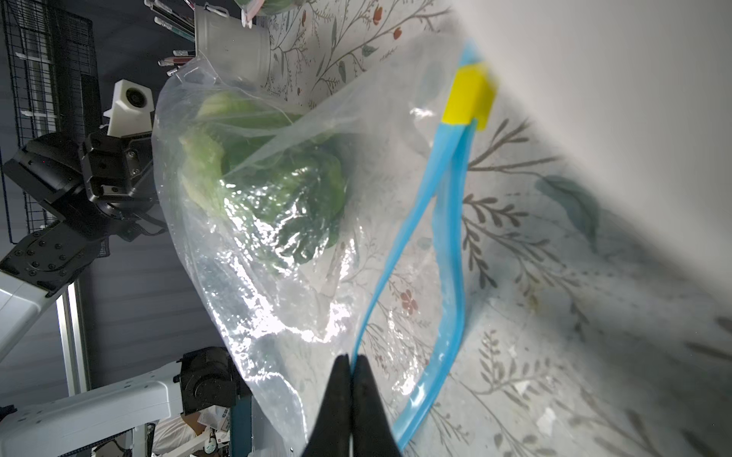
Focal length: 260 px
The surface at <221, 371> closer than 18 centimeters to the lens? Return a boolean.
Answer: False
